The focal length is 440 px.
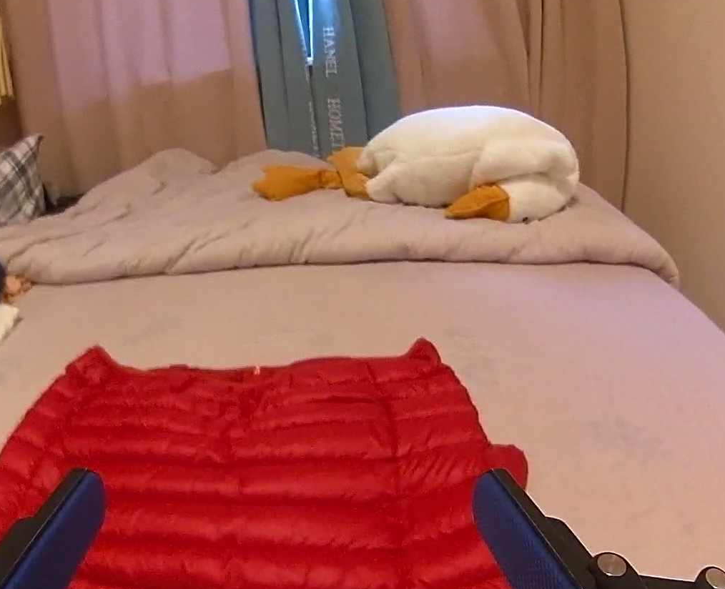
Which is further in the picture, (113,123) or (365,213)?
(113,123)

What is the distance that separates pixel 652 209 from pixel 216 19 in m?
1.562

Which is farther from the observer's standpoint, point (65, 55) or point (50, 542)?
point (65, 55)

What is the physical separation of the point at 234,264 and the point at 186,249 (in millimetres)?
106

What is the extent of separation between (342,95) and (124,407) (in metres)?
1.275

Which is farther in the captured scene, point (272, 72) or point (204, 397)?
point (272, 72)

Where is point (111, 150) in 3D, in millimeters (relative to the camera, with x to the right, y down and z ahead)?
(-894, -564, 1388)

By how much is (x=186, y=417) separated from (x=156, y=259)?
0.576 m

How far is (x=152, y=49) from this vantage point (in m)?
1.257

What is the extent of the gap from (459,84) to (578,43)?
1.567ft

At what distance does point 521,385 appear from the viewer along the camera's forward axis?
476 millimetres

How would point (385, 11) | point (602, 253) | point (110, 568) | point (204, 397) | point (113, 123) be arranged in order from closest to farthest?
point (110, 568) < point (204, 397) < point (602, 253) < point (385, 11) < point (113, 123)

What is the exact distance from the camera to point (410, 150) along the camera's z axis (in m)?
0.877

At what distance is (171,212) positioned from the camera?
0.998 meters

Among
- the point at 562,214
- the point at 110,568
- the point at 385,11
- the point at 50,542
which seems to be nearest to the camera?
the point at 50,542

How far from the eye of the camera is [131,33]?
1217mm

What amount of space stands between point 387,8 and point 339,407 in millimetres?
1310

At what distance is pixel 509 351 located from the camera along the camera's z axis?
21.18 inches

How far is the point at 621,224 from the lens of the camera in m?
0.806

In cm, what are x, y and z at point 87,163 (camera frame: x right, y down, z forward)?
(-100.2, -53.1, 138.3)

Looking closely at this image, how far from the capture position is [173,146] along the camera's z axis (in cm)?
141.8

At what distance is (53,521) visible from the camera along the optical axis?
68 mm

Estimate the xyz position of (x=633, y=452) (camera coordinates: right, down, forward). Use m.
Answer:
(0.282, 0.145, 0.366)
